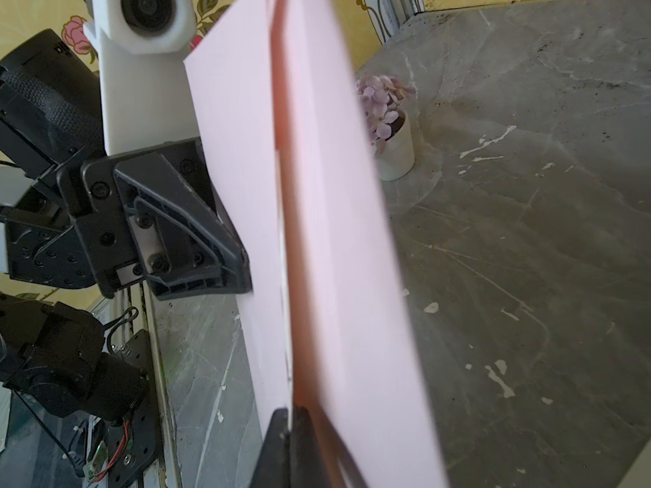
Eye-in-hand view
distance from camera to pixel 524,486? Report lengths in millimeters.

219 millimeters

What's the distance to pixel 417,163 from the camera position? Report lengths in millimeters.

430 millimeters

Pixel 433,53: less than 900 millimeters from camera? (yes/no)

Yes

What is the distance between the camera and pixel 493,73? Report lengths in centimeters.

46.5 centimeters

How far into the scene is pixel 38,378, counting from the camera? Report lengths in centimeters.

30.0 centimeters

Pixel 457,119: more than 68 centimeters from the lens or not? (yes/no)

No

